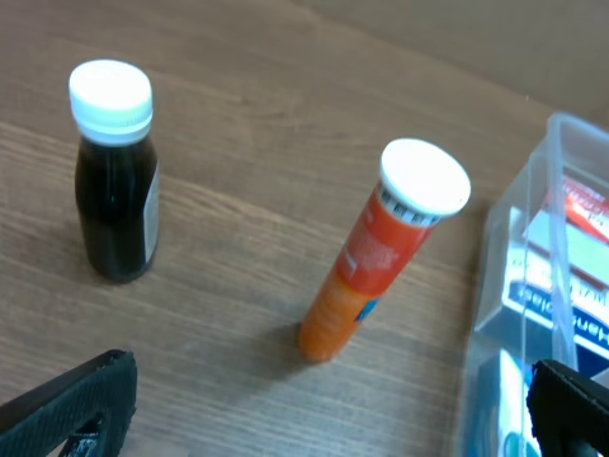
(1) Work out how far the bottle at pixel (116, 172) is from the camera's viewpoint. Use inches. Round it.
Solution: ~7 in
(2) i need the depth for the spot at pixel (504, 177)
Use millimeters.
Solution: ~409 mm
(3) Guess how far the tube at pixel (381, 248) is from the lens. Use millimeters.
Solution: ~153 mm
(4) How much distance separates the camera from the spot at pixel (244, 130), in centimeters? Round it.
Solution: ~35 cm
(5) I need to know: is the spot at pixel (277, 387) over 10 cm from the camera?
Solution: Yes
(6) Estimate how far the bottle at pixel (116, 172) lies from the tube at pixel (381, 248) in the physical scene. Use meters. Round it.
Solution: ~0.12 m
